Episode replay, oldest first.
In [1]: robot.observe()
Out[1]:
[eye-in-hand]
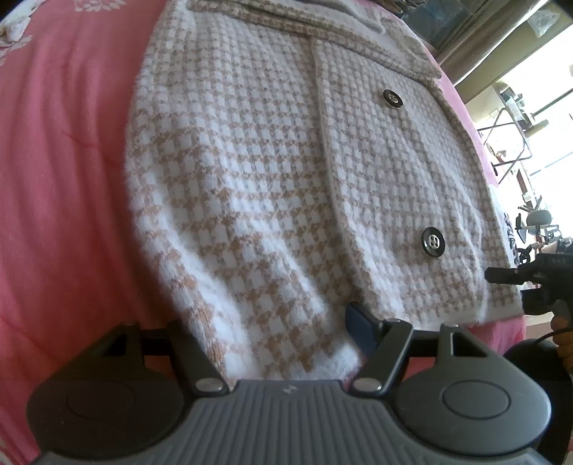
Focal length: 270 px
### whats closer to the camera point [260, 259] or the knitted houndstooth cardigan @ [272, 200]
point [260, 259]

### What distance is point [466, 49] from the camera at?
about 99.3 cm

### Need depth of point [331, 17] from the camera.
about 25.1 cm

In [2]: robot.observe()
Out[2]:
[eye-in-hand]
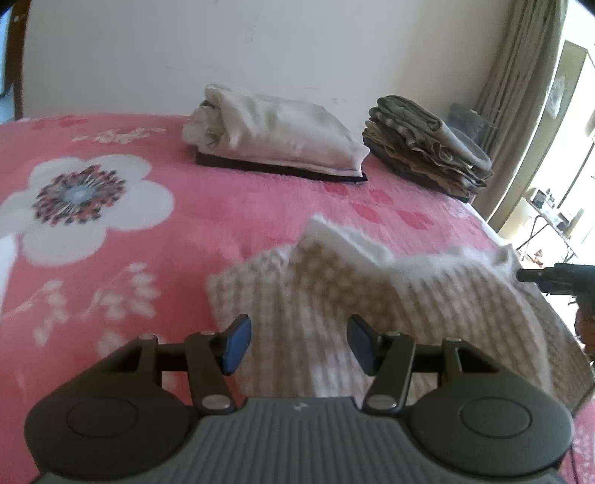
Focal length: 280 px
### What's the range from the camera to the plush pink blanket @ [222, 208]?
about 32.2 cm

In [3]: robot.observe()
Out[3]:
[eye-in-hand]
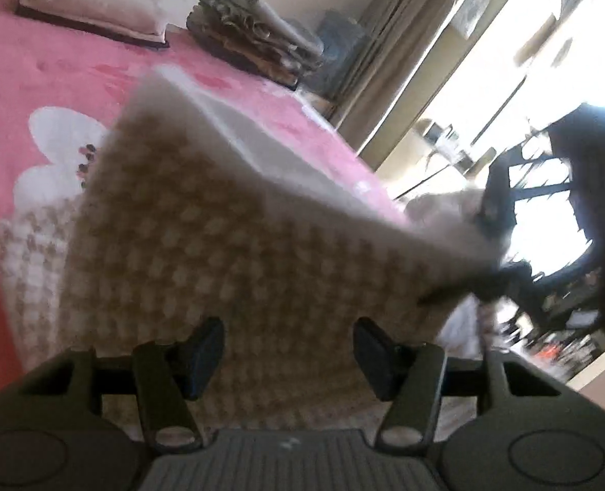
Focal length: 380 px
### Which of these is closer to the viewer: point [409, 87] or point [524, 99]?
point [409, 87]

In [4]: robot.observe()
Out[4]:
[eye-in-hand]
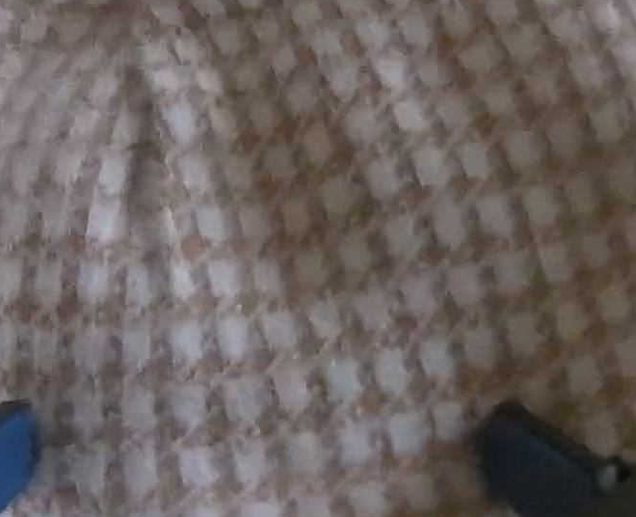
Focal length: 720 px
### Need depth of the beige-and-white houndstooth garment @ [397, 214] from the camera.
about 15.7 cm

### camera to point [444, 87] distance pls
about 16.8 cm

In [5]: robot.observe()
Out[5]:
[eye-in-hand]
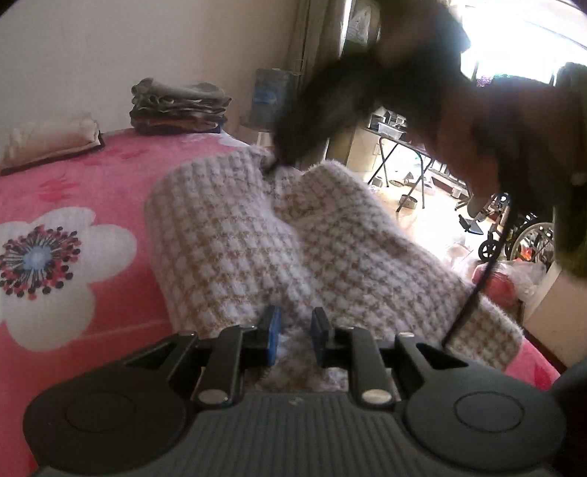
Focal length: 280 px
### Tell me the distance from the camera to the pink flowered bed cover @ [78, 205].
about 31.2 cm

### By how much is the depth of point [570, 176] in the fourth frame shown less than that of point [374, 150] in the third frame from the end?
179.4 cm

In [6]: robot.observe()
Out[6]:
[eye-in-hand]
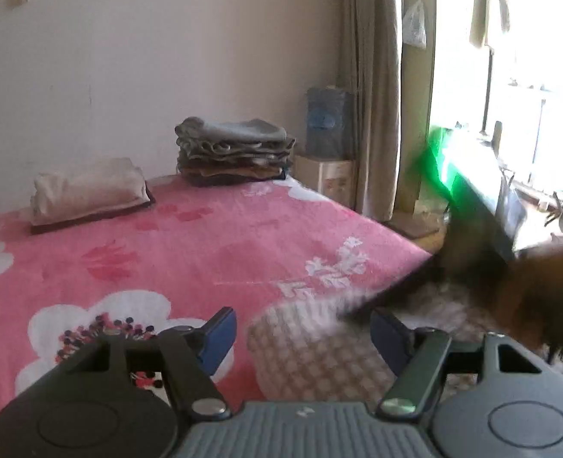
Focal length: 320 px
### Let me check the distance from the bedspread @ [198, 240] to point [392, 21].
about 153.3 cm

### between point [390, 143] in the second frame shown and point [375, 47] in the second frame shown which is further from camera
point [375, 47] in the second frame shown

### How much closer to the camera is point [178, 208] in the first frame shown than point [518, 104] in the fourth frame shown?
2.5 cm

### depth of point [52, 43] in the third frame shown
about 38.7 cm

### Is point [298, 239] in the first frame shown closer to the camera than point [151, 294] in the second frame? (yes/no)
yes

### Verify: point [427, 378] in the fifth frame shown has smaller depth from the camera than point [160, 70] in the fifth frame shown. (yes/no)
yes

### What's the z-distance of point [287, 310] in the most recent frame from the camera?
about 24.1 cm

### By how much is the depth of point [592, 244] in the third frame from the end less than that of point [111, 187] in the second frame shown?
14.1 cm

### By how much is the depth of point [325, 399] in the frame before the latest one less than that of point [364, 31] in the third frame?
146.5 cm

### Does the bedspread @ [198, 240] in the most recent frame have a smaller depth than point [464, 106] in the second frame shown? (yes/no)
yes

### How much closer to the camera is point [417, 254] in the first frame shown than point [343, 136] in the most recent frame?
140.2 cm

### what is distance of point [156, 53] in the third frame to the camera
about 56.7 cm

